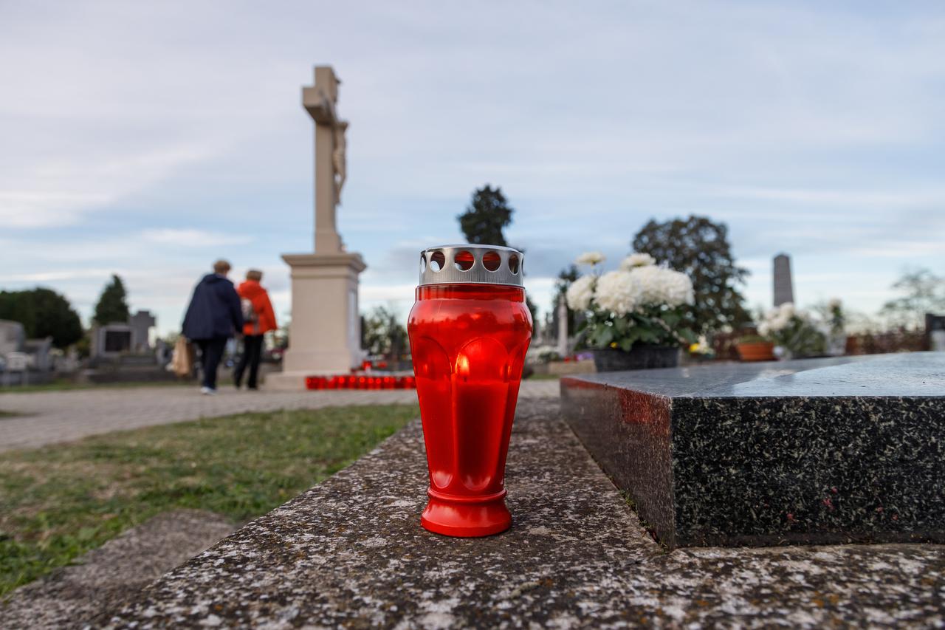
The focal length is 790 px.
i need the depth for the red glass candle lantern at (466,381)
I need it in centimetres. approximately 60.5 cm
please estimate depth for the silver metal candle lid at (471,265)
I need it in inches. approximately 23.9 in
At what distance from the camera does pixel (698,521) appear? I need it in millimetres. approximately 590 mm
